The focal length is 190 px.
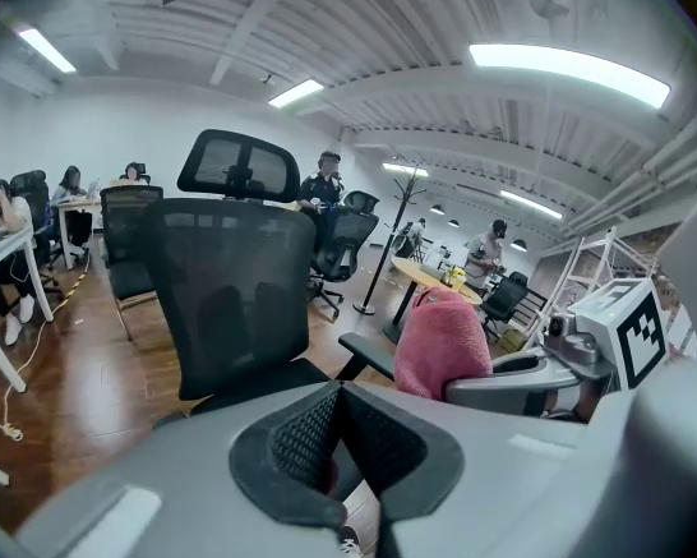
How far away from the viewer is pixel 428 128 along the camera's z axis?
296.4 cm

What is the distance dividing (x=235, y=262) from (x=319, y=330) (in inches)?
52.80

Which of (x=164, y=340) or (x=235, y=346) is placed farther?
(x=164, y=340)

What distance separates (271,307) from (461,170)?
552.6cm

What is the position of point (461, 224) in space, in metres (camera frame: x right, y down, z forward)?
(3.179, -1.573, 5.015)

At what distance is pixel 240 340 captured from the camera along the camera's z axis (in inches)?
18.76

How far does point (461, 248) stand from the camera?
1550 mm

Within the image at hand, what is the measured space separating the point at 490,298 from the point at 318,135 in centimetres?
464.8

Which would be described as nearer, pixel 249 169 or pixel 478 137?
pixel 249 169

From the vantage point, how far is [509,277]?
273.9 cm

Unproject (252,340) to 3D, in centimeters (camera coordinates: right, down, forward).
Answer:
(-28.0, 17.7, 50.5)

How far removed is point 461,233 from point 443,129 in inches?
116.95

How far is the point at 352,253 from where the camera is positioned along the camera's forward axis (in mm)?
1774

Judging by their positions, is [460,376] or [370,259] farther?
[370,259]

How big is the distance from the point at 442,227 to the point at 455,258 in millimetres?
4423

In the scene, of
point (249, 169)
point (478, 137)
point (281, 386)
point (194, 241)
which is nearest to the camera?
point (194, 241)

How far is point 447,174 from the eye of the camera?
4544 millimetres

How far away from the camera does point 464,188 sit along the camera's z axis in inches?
180.06

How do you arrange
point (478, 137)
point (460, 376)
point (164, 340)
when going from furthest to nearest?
point (478, 137), point (164, 340), point (460, 376)

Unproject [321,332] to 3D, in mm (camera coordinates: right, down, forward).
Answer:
(-244, 481, 1674)

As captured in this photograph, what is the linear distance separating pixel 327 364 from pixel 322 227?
1.141 meters

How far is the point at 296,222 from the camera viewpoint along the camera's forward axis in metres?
0.595

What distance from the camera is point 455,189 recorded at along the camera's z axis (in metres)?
4.948
